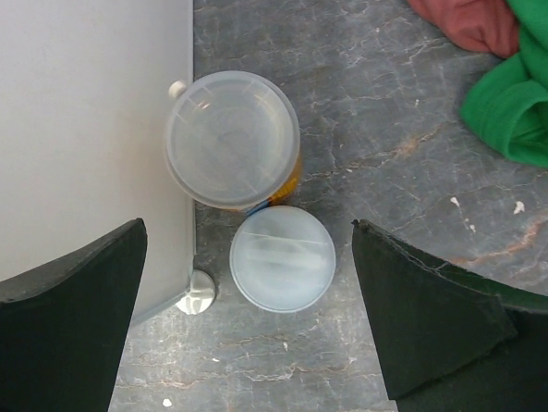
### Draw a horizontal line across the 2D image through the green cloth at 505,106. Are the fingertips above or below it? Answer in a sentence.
In the 2D image, the fingertips are below the green cloth at 505,106.

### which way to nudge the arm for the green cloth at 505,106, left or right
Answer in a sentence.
For alignment with the green cloth at 505,106, the direction of travel is right.

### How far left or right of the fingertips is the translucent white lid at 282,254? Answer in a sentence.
The left/right displacement of the translucent white lid at 282,254 relative to the tool tip is 0.021 m right.

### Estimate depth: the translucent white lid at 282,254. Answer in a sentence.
Relative to the camera, the translucent white lid at 282,254 sits at a depth of 0.231 m.

